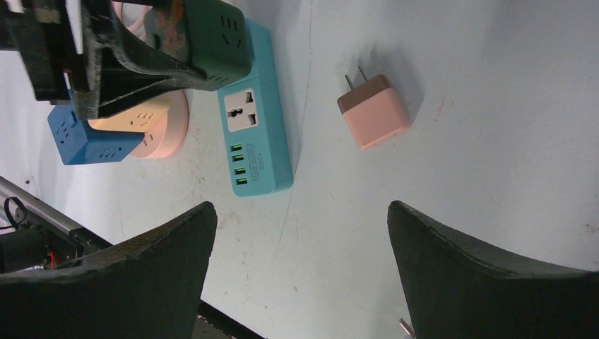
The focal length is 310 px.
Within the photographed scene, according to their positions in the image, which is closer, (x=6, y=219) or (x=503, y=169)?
(x=503, y=169)

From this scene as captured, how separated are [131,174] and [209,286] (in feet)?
0.597

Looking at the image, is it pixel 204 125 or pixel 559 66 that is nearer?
pixel 559 66

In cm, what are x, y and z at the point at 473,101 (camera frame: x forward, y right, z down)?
(21.7, 12.3, -4.9)

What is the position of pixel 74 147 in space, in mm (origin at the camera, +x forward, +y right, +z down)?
(300, -227, -23)

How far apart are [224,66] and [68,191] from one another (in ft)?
1.370

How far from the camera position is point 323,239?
0.922 ft

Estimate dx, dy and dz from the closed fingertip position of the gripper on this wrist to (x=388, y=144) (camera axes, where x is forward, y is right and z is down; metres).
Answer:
(0.097, 0.071, -0.039)

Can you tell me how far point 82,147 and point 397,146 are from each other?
0.971 ft

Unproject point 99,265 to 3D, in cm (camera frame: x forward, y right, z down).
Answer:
(7.3, -4.9, 2.3)

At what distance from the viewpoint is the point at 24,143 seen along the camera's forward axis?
531 mm

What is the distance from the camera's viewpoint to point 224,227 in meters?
0.334

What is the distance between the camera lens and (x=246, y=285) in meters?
0.328

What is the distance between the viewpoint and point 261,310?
0.321 meters

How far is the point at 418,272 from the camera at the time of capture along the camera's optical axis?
10.8 centimetres

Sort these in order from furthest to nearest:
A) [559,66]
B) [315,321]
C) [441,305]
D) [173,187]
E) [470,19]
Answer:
[173,187]
[315,321]
[470,19]
[559,66]
[441,305]

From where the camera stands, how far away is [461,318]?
7.9 cm

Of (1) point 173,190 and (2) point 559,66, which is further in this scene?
(1) point 173,190

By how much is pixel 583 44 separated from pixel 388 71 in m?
0.119

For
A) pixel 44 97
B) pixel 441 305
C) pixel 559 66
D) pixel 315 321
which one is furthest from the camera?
pixel 315 321

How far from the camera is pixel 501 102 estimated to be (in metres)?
0.209

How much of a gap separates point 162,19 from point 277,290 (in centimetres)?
26.0

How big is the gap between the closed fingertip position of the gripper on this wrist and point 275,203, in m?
0.155

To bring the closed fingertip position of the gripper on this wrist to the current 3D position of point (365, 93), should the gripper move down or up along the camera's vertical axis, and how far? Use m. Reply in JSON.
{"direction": "up", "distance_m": 0.075}

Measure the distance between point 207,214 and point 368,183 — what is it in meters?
0.157

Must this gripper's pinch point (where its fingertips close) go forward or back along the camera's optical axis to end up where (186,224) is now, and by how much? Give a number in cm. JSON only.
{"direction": "back", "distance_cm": 3.6}

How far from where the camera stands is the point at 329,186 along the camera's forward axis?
0.273 meters
